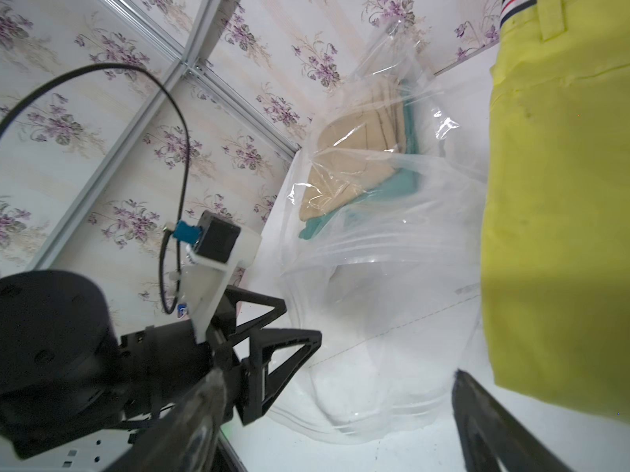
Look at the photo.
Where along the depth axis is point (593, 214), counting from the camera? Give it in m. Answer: 0.122 m.
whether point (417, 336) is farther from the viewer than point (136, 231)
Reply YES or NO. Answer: NO.
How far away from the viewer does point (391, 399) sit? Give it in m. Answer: 0.288 m.
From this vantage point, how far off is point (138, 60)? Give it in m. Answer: 0.727 m.
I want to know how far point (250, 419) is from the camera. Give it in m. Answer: 0.213 m.
